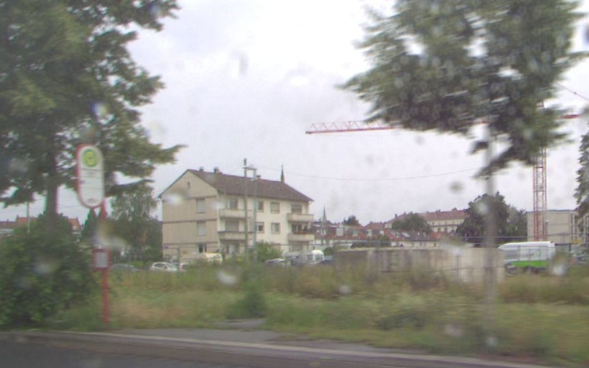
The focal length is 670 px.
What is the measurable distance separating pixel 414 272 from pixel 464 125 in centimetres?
1258

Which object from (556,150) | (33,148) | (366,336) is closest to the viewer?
(556,150)

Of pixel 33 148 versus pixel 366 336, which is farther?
pixel 33 148

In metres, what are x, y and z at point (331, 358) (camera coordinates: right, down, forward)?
(0.48, 2.18, 8.59)

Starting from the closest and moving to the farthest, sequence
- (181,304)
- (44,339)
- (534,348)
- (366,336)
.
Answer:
1. (534,348)
2. (366,336)
3. (44,339)
4. (181,304)

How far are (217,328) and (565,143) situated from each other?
7558 mm

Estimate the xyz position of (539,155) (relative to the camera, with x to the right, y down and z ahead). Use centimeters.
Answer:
(309, -37, 816)

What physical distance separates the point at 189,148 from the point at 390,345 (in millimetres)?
6859

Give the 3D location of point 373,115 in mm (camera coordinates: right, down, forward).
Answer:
(1212, -999, 10132)

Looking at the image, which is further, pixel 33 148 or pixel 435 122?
pixel 33 148

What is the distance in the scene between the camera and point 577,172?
74.7 metres

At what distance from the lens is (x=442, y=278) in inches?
825

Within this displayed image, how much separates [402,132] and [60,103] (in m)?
7.72

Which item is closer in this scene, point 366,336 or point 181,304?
point 366,336

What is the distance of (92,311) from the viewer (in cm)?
1406

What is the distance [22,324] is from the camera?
14.3m

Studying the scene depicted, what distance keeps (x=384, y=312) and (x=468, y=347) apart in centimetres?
449

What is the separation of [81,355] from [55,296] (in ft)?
12.1

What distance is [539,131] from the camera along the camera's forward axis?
7.95 m

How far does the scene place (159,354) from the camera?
10.6 metres

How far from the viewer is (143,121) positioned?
52.0 ft

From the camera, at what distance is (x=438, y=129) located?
8463mm

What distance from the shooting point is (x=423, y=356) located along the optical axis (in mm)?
8551
